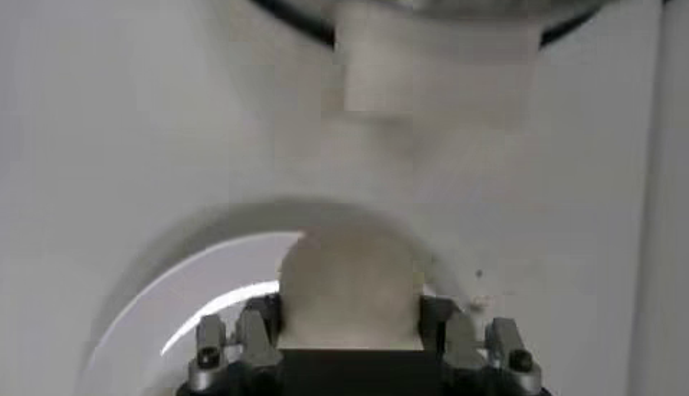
In the actual world, point <148, 375> is how far from point <76, 26>?

270 millimeters

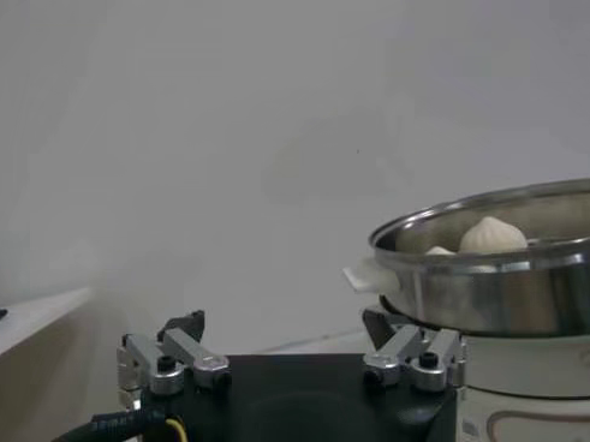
In the actual world, point <3, 232> is how far from point <573, 60>?

1046 millimeters

